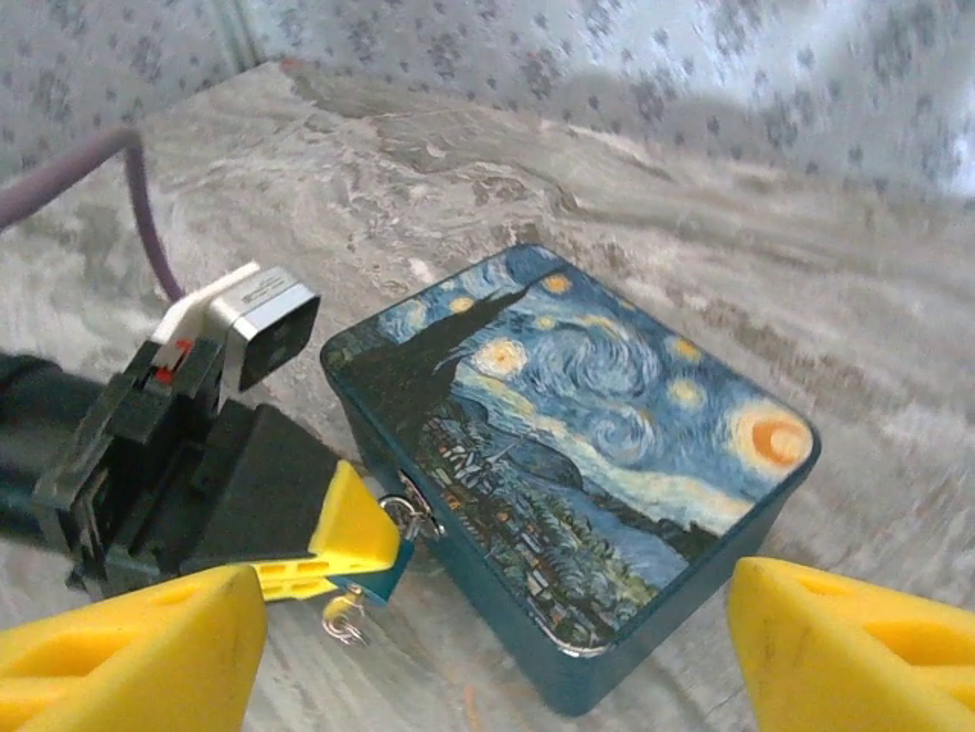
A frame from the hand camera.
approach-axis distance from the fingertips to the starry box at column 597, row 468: 108 millimeters.
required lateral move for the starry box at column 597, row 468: Right.
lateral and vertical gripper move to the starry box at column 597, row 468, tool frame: Right by 38 millimeters, down by 52 millimeters.
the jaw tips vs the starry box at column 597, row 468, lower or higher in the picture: Lower.
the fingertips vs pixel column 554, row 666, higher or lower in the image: Higher.
